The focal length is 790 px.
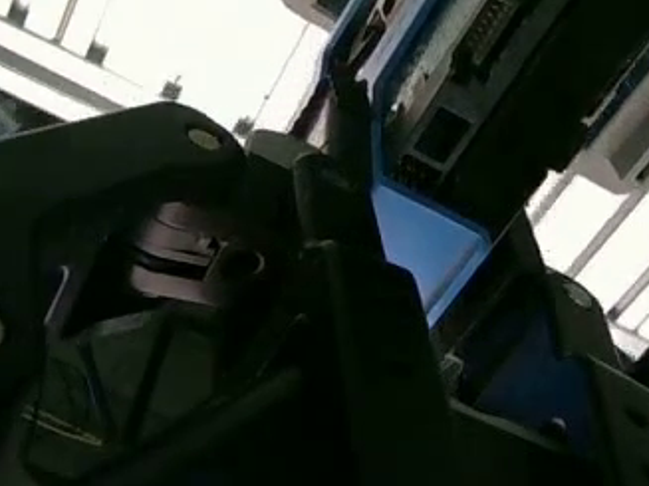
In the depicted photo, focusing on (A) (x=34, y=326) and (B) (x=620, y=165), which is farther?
(B) (x=620, y=165)

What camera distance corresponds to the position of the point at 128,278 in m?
0.105

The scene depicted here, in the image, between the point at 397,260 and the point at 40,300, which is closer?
the point at 40,300

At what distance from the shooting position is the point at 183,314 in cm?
11.0

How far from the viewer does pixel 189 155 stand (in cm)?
10.3

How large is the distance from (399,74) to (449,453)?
8.0 cm

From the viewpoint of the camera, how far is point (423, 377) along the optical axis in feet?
0.266

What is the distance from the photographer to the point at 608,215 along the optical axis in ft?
1.391

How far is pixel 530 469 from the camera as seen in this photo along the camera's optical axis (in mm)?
87

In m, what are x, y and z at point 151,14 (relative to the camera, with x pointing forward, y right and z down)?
(0.378, -0.083, -0.110)

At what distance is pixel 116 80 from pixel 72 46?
0.026 meters

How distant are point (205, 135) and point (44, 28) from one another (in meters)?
0.311

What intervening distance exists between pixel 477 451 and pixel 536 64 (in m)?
0.052

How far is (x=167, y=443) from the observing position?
72 millimetres

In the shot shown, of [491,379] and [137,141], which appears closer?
[137,141]

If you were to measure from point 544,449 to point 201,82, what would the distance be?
1.093ft

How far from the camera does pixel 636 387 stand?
99 mm

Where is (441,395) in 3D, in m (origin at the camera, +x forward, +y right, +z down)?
(0.080, 0.012, 0.015)

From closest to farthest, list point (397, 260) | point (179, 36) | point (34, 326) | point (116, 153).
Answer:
1. point (34, 326)
2. point (116, 153)
3. point (397, 260)
4. point (179, 36)

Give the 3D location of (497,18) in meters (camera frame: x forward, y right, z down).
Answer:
(0.107, 0.024, -0.031)

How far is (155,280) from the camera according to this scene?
107 mm

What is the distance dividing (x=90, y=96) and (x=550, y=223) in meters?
0.253

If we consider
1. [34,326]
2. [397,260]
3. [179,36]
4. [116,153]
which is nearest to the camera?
[34,326]
